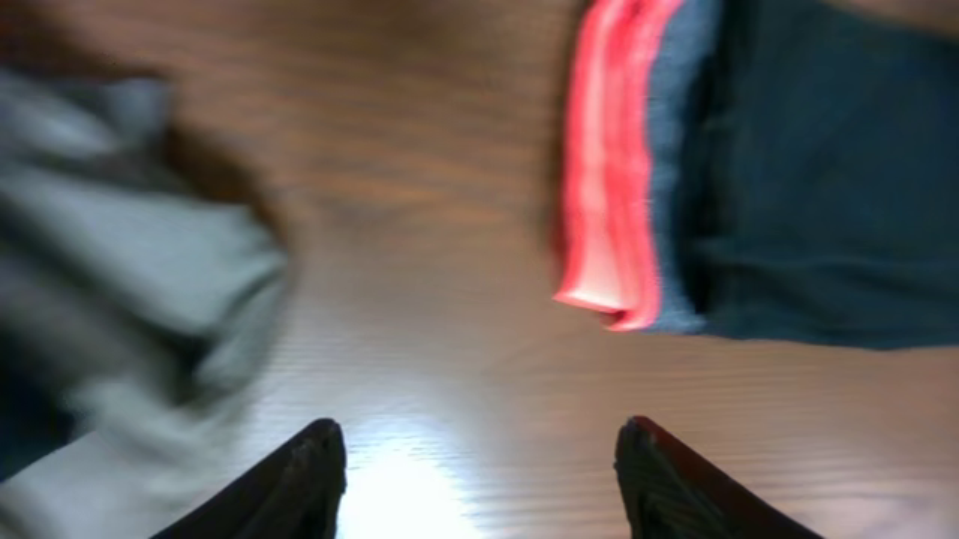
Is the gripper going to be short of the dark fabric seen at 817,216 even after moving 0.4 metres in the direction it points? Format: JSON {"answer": false}
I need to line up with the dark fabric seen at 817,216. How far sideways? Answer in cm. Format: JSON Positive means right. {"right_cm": 18.9}
